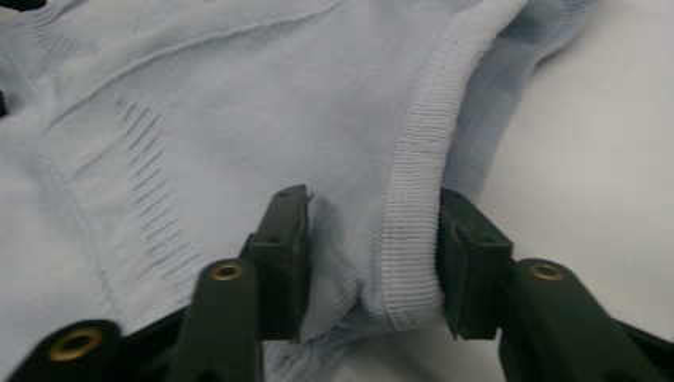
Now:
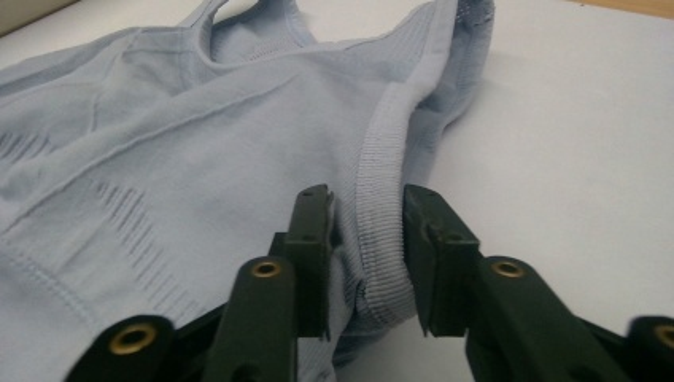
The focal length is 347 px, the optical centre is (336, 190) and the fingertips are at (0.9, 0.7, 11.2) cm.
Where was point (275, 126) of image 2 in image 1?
[306, 67]
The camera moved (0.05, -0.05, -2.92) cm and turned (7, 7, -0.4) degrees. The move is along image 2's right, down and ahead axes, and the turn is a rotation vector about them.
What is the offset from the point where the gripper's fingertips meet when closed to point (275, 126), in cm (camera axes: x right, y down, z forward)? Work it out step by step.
Same point in image 1: (306, 67)
Lens distortion: small
Corrected for the turn = (306, 67) rotated by (-7, -7, 0.4) degrees = (265, 111)
Shift in y = 111 - 126 = -15 px
Pixels from centre = 111 - 190 = -79 px
Depth = (focal length · move down - pixels from centre · move ahead) / shift = (347 · (-0.05) - (-79) · (-2.92)) / (-15) = (-17.35 - 230.68) / (-15) = -248.03 / (-15) = 16.5 cm
Right of the camera = (x - centre x) · depth / focal length = (275 - 336) · 16.5 / 347 = -2.9 cm
Down from the camera = (y - centre y) · depth / focal length = (126 - 190) · 16.5 / 347 = -3.0 cm
Offset = (right, down, depth) - fingertips = (-2.9, -3.0, 16.5) - (0.9, 0.7, 11.2) = (-3.8, -3.7, 5.3) cm
Would closing now pinch that exact spot? no
